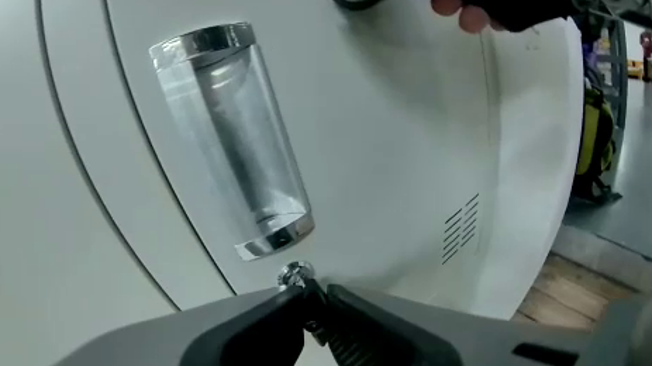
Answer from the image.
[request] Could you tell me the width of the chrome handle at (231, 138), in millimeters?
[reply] The chrome handle at (231, 138) is roughly 41 mm across.
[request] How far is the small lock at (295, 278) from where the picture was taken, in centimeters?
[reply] The small lock at (295, 278) sits 12.8 cm from the camera.
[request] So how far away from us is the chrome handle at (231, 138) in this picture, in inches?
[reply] Measured from the camera, the chrome handle at (231, 138) is 3.7 in away.
